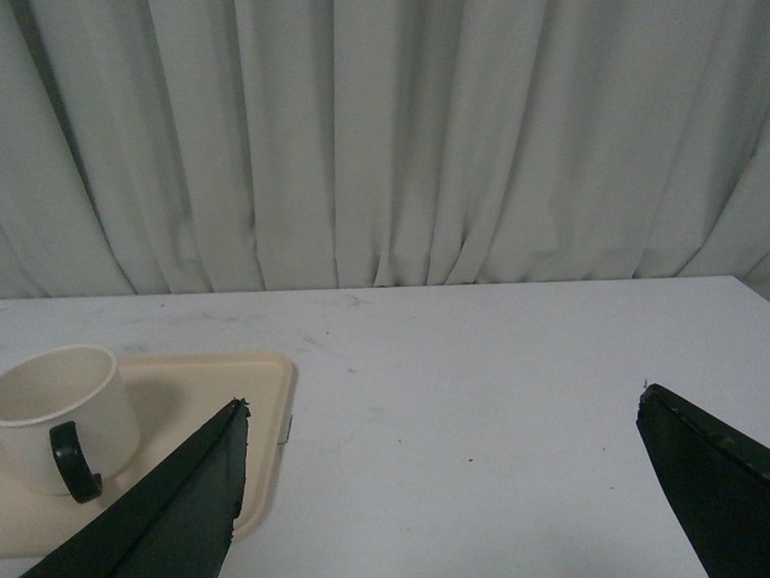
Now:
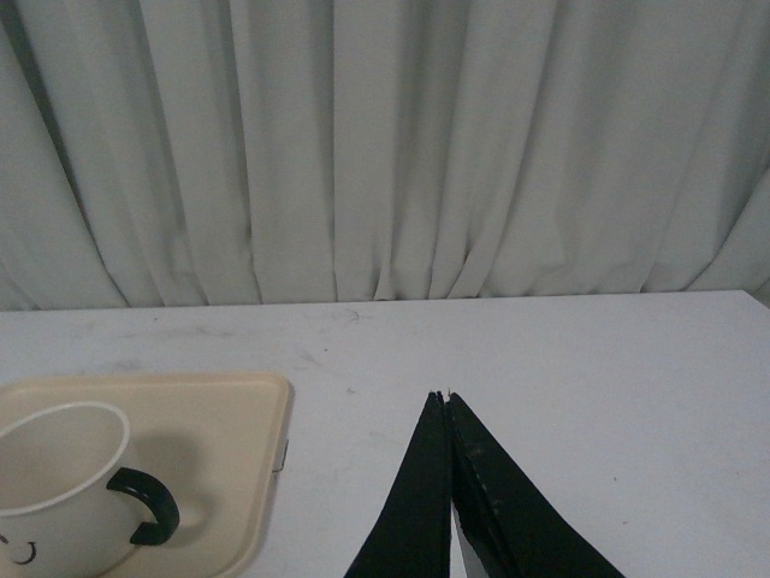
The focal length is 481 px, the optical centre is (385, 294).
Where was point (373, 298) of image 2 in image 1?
[373, 284]
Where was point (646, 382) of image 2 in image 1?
[636, 361]
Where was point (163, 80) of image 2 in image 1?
[170, 72]
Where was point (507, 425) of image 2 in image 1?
[501, 401]
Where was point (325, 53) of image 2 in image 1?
[326, 46]
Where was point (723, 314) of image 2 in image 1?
[712, 299]
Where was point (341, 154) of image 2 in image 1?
[341, 144]
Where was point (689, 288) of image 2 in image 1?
[680, 274]
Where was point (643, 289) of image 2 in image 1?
[635, 275]
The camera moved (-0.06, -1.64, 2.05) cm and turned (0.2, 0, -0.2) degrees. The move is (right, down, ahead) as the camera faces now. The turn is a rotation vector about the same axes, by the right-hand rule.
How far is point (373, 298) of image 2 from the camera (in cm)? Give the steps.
Match in image 1: (373, 284)
Lens distortion: small
Corrected for the turn = (373, 284) rotated by (-0.2, 0, 0.2) degrees = (373, 286)
Parallax in y = 286 - 298 = -12 px
Pixels from centre = 286 - 294 = -8 px
Depth = (focal length * move down - pixels from centre * move ahead) / parallax = (481 * (-1.64) - (-8) * 2.05) / (-12) = (-788.84 - (-16.4)) / (-12) = -772.44 / (-12) = 64.4 cm
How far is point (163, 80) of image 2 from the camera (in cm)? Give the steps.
Match in image 1: (170, 72)
Lens distortion: small
Corrected for the turn = (170, 72) rotated by (-0.2, 0, 0.2) degrees = (171, 73)
Parallax in x = 171 - 163 = 8 px, too small to triangulate
Depth ~ 45.3 cm
